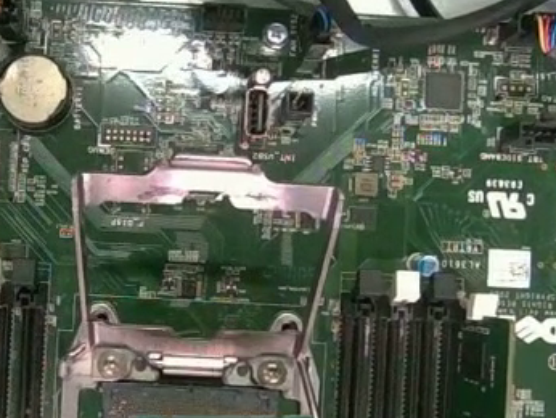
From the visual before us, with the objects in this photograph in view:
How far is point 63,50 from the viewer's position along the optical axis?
0.190 m

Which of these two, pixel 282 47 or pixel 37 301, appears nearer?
pixel 37 301

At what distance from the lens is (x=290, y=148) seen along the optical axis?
0.650ft

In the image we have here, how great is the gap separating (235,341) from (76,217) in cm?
5.9

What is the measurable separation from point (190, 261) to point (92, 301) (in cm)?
3.2

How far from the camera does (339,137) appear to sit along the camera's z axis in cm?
20.1

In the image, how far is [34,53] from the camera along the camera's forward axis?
0.610 ft

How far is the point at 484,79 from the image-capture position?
210 mm

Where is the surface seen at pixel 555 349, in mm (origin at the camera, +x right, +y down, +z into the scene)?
(84, 43, 204)

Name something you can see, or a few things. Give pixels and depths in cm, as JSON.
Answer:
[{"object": "motherboard", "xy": [447, 190], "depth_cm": 20.4}]

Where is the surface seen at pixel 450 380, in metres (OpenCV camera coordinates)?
(0.050, 0.051, 0.192)

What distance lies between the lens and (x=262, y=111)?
18.6 cm

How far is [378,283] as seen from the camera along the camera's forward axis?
0.587ft

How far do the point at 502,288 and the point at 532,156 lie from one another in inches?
1.64

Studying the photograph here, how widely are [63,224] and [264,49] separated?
0.081 m

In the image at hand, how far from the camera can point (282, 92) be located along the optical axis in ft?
0.652
